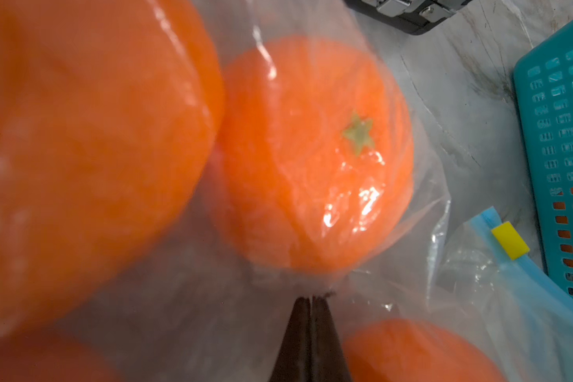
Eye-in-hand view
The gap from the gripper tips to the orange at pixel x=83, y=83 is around 9.0 cm.
